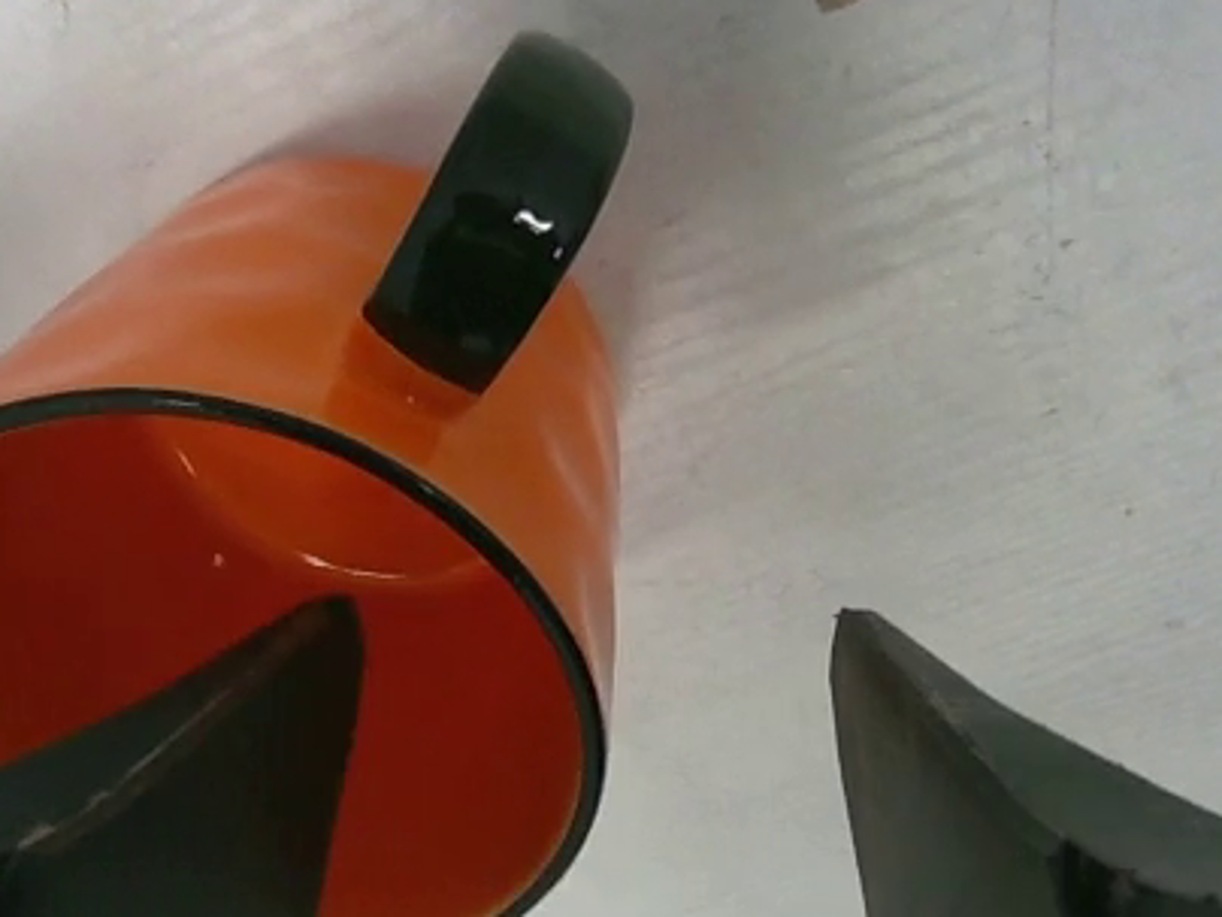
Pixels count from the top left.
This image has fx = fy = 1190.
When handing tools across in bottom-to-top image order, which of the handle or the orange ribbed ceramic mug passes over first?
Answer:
the orange ribbed ceramic mug
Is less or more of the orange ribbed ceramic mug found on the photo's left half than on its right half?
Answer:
more
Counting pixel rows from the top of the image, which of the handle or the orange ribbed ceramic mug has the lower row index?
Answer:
the handle
